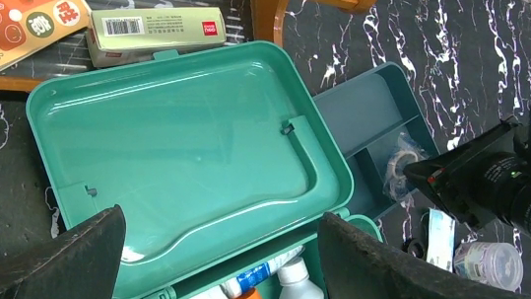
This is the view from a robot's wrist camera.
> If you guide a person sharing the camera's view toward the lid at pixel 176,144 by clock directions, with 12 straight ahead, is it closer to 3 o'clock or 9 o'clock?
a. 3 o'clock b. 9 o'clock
b
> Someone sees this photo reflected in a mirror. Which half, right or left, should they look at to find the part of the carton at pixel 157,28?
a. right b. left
a
